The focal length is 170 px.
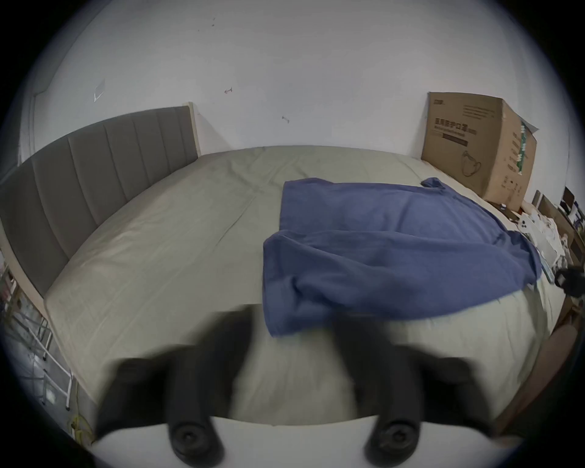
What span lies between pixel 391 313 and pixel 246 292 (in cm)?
15.5

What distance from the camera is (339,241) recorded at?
0.755 ft

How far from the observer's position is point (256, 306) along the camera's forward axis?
16.8 cm

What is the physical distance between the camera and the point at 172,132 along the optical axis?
65.9cm

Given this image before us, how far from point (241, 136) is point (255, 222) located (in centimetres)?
90.5

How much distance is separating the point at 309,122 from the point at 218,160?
1.828 feet

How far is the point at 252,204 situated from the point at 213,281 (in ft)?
0.64

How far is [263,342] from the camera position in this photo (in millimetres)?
135

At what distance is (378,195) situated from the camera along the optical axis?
0.36 meters

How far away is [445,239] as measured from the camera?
0.778 ft

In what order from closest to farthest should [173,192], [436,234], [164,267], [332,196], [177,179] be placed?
[164,267] < [436,234] < [332,196] < [173,192] < [177,179]

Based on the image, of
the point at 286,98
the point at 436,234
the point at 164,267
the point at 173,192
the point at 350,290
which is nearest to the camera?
the point at 350,290

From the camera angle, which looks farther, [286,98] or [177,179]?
[286,98]

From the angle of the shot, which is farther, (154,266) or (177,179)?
(177,179)

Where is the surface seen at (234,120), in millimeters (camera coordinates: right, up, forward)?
(-356, 700, 872)

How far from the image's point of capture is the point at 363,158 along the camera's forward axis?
0.69 meters

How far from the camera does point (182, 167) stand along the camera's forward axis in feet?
2.63

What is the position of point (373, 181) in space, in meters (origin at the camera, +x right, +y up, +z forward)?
(0.234, 0.155, 0.454)

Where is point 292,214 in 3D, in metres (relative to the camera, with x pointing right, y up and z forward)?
(-0.001, 0.035, 0.306)

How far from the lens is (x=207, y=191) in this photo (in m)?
0.42

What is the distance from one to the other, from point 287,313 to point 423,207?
1.259 feet

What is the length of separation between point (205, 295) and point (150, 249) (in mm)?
175

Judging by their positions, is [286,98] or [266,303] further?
[286,98]
